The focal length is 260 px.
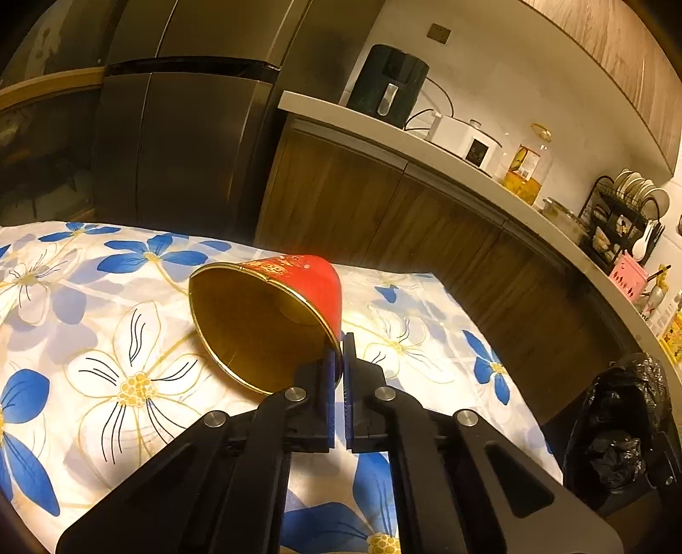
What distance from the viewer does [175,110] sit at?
0.447 metres

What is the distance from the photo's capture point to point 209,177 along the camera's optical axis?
1.750 feet

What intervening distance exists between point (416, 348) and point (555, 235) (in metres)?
0.617

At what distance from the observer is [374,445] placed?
6.6 cm

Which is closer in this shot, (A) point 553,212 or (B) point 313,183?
(B) point 313,183

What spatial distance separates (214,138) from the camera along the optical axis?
0.480 m

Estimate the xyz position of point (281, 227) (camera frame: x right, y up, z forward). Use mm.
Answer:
(-163, 143, 720)

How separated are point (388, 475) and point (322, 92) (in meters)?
0.952

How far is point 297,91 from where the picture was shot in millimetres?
565

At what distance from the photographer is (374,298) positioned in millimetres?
282

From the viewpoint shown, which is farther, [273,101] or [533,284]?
[533,284]

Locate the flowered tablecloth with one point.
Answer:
(106, 319)

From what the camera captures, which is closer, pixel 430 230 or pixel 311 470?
pixel 311 470

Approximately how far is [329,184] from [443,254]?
34.3 centimetres

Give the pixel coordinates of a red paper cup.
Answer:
(298, 281)

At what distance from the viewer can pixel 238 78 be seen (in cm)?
40.0

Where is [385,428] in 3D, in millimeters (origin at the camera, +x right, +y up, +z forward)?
(14, -44, 68)

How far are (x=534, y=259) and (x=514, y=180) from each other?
1.288 feet

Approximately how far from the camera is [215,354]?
0.129 m
